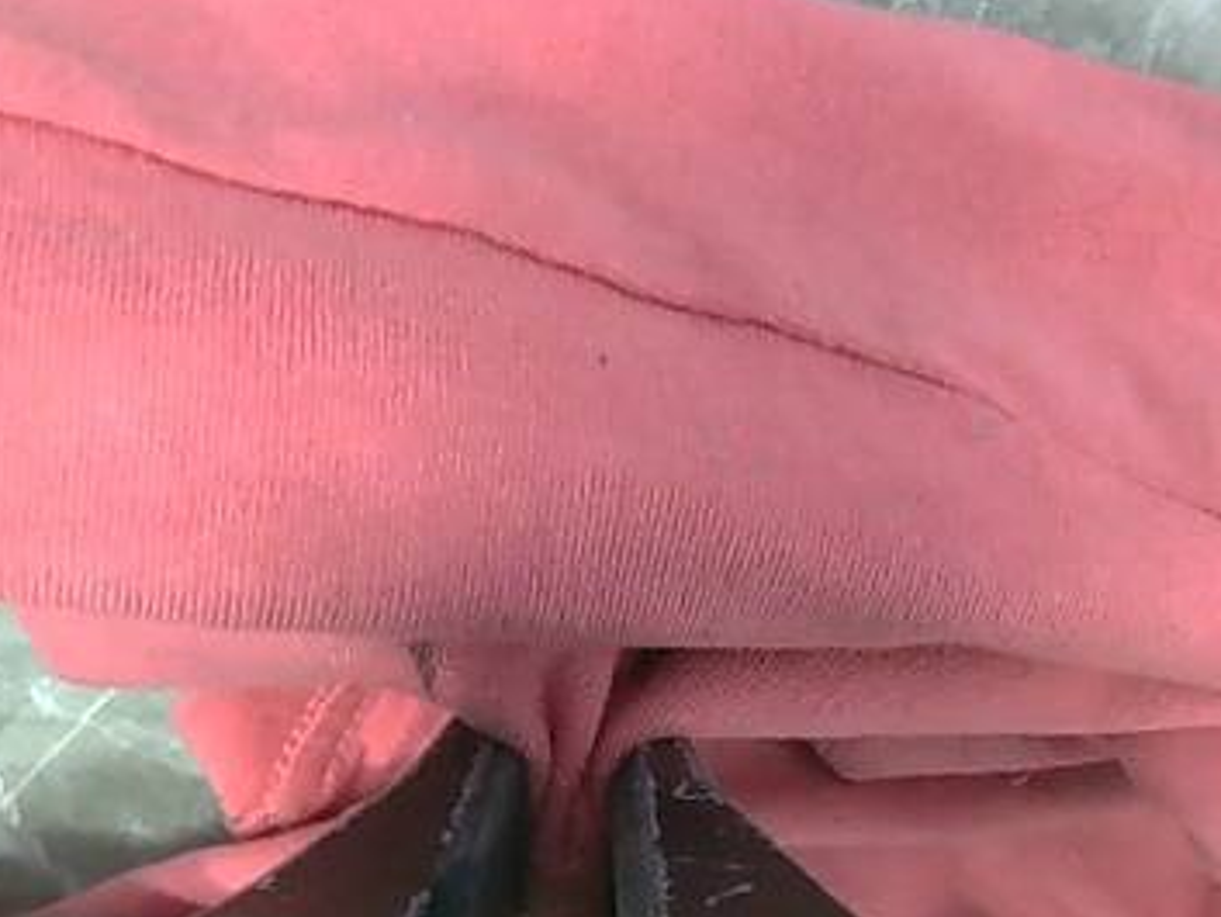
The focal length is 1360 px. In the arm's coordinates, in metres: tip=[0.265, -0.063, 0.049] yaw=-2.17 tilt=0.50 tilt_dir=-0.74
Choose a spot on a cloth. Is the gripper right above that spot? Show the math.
Cloth: pixel (1160, 517)
Going straight down, the gripper lands at: (581, 705)
Gap right in the picture ~ 0.058 m
Gap up in the picture ~ 0.025 m
Picture right, in the arm's axes = (cos(yaw), sin(yaw)) = (cos(-2.17), sin(-2.17)) = (-0.564, -0.826)
Picture up, in the arm's axes = (-sin(yaw), cos(yaw)) = (0.826, -0.564)
Move = gap right * picture right + gap up * picture up = 0.058 * (-0.564, -0.826) + 0.025 * (0.826, -0.564) = (-0.012, -0.062) m
Target = tip + move = (0.265, -0.063) + (-0.012, -0.062) = (0.253, -0.125) m
Distance to move = sqrt((-0.012)**2 + (-0.062)**2) = 0.063 m
Lined up (within 0.02 m)? 0.063 >= 0.02, so no
